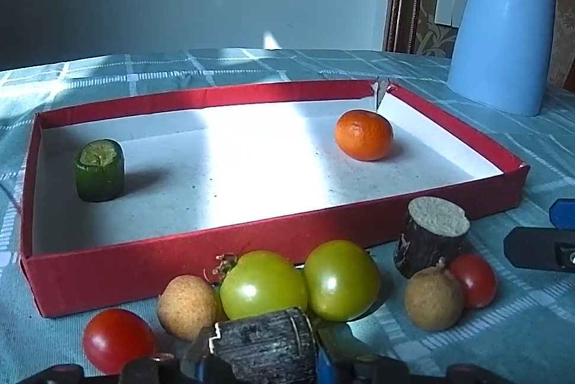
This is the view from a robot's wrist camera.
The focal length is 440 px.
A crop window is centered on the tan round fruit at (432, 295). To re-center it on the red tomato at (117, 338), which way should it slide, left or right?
left
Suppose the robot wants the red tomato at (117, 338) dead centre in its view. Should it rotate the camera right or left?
left
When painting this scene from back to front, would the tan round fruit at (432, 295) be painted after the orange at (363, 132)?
yes
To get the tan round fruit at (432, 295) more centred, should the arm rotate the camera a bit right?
yes
